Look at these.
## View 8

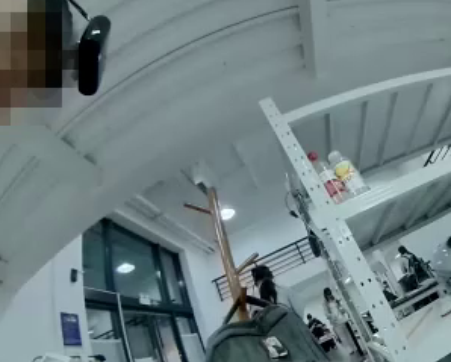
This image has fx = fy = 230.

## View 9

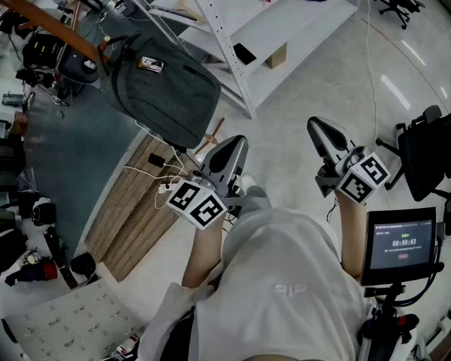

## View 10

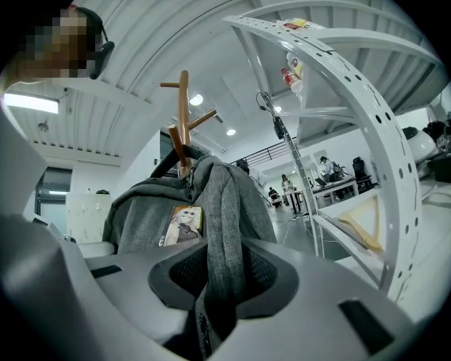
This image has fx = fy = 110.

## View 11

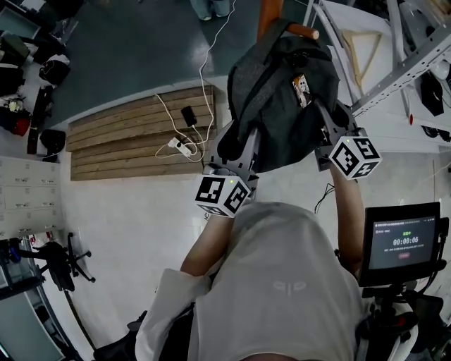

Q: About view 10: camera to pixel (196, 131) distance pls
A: Close to 4.27 metres.
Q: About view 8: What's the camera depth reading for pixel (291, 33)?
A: Estimated at 1.50 metres.
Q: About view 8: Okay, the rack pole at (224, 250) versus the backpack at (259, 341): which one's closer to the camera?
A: The backpack, it seems.
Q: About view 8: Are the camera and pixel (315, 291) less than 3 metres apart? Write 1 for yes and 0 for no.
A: 0
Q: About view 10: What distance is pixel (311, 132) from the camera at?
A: 0.44 metres from the camera.
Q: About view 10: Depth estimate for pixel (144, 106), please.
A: 1.17 metres from the camera.
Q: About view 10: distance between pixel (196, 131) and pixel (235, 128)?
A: About 1.71 metres, straight-line.
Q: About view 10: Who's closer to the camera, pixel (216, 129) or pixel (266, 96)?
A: Pixel (266, 96) is nearer.
